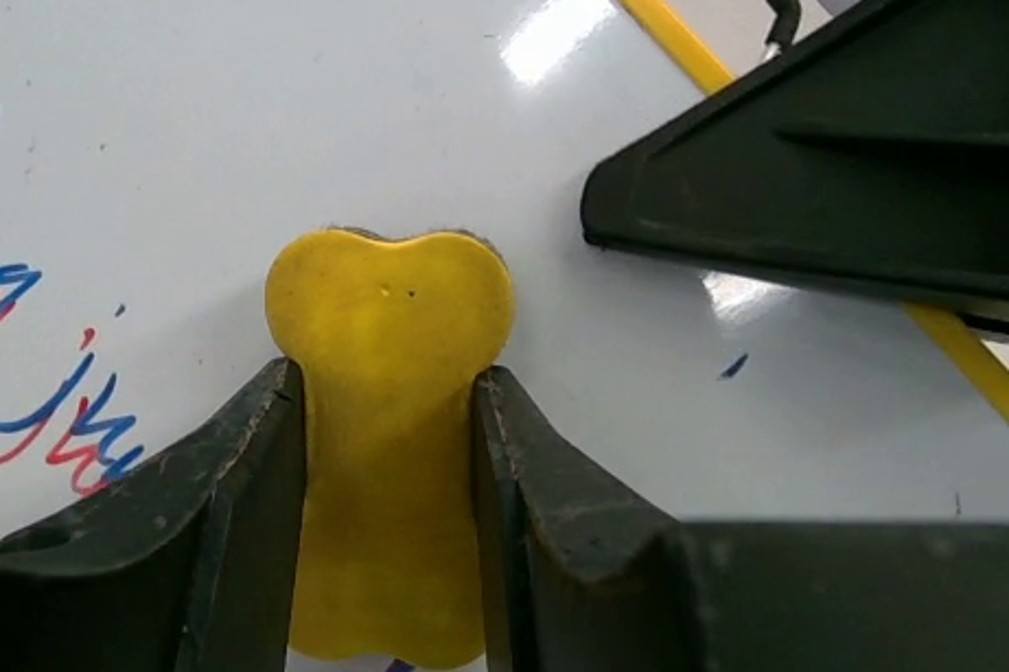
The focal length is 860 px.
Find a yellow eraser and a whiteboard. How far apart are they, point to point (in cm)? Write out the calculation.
Yellow eraser: at (388, 327), depth ≈ 13.4 cm
Whiteboard: at (305, 20), depth ≈ 16.5 cm
Difference in the image plane ≈ 6.0 cm
Depth difference = 16.5 - 13.4 = 3.1 cm
Straight-line distance = sqrt(difference in the image plane^2 + depth difference^2) = sqrt(6.0^2 + 3.1^2) = 6.8 cm
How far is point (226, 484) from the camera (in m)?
0.092
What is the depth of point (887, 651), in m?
0.031
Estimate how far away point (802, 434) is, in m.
0.143
